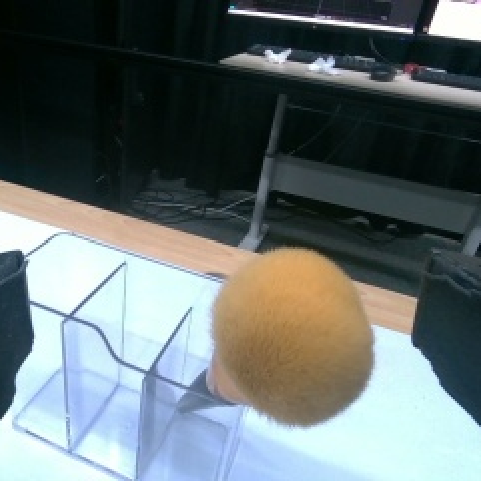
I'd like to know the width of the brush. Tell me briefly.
4.0 centimetres
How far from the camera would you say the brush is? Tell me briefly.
Looks like 9.9 centimetres.
